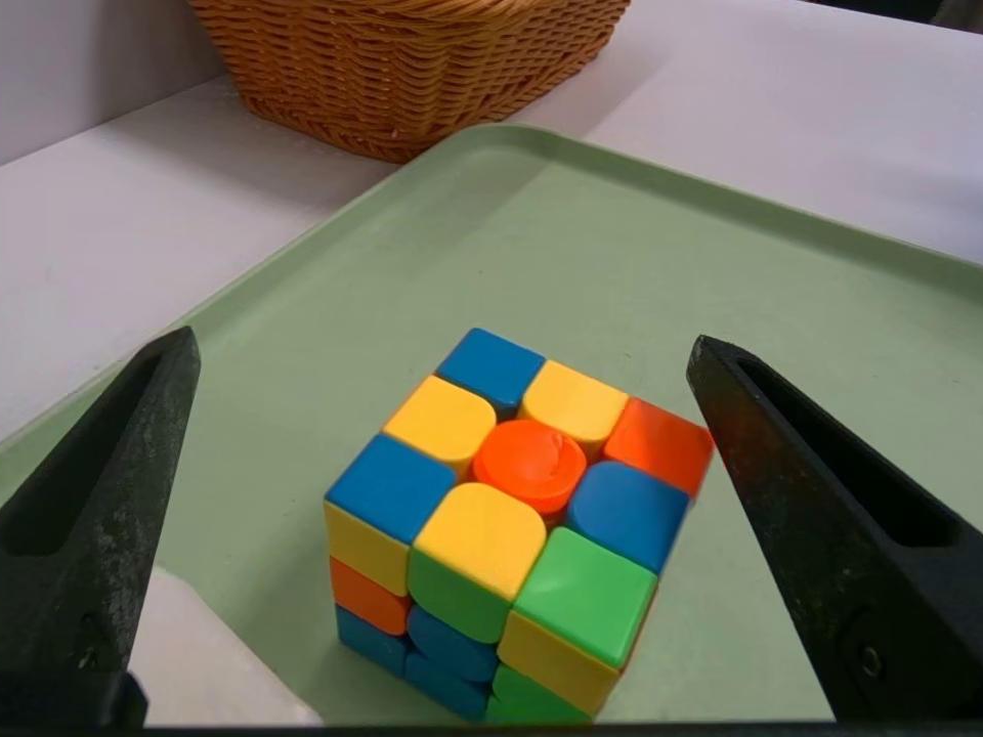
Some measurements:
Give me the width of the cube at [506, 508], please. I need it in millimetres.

Roughly 54 mm.

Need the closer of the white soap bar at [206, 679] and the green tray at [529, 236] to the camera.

The white soap bar is in front.

